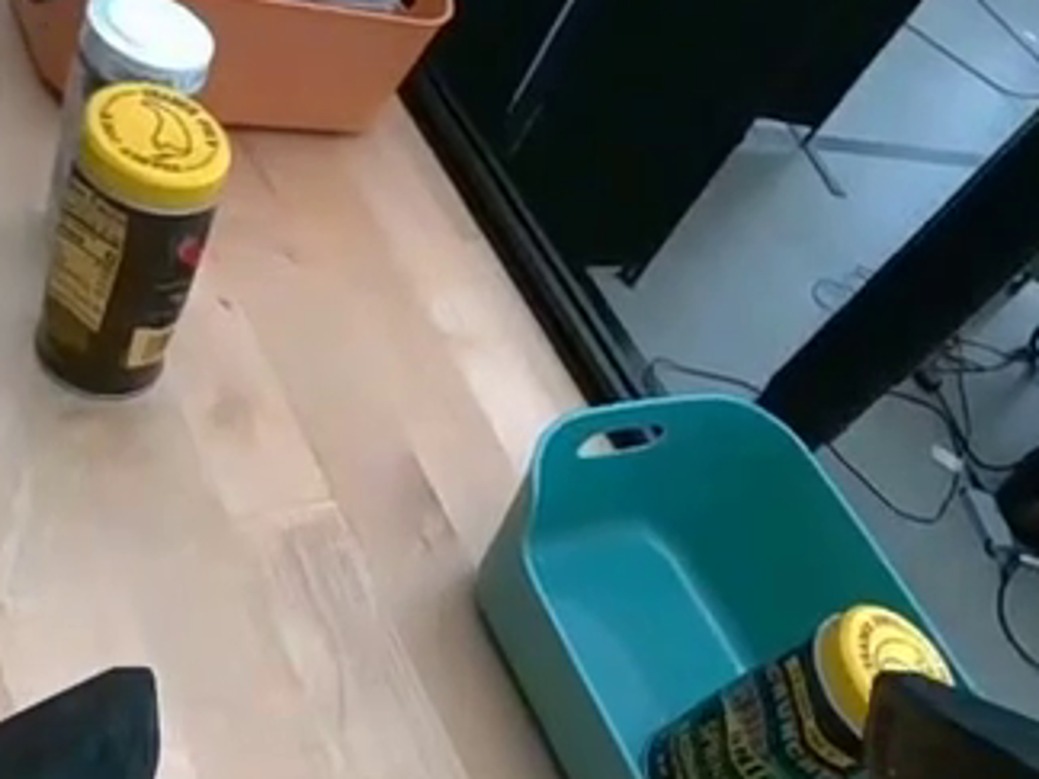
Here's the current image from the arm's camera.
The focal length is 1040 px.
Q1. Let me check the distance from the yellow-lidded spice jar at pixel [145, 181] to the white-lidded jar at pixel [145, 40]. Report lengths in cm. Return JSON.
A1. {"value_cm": 7.0}

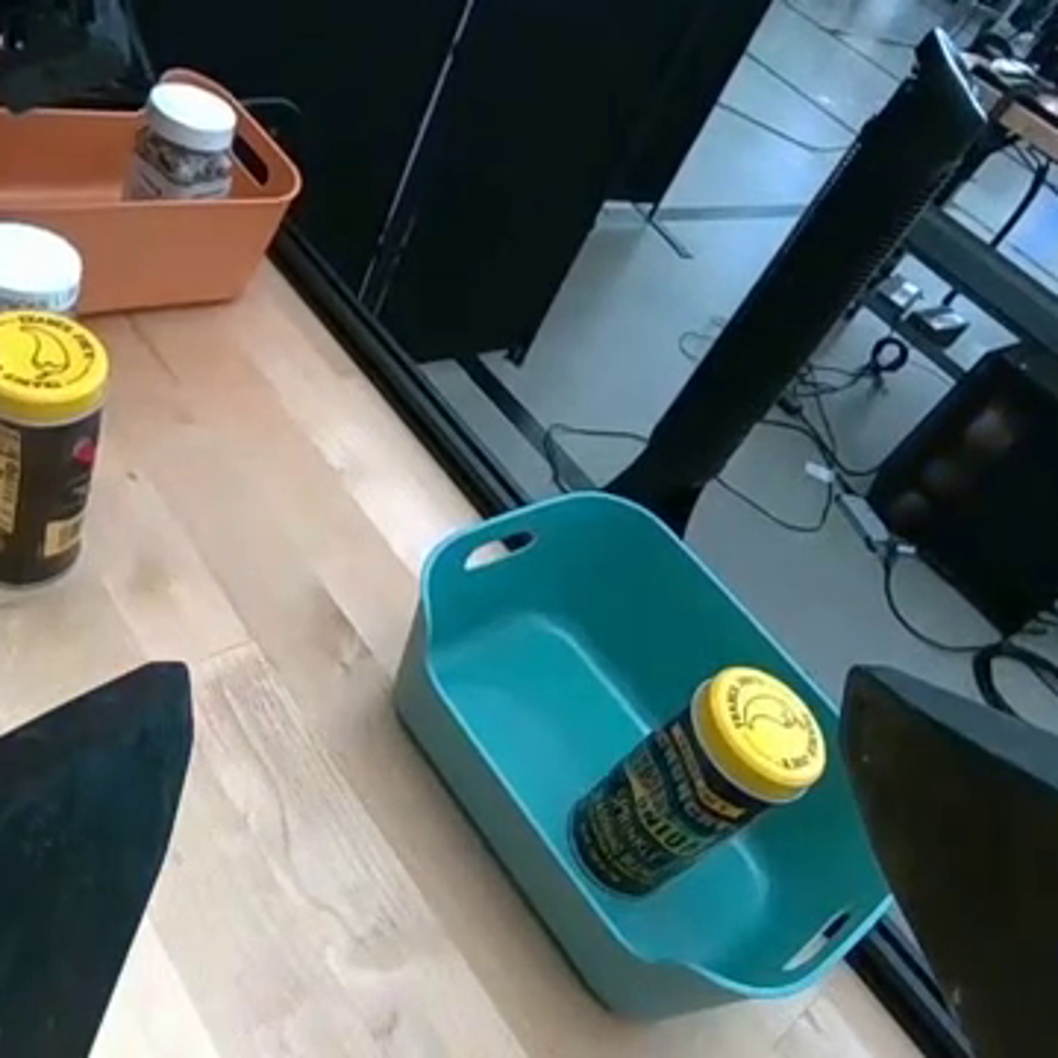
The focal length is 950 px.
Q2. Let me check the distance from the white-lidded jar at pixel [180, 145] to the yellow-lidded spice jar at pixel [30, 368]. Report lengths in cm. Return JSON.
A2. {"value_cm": 21.6}

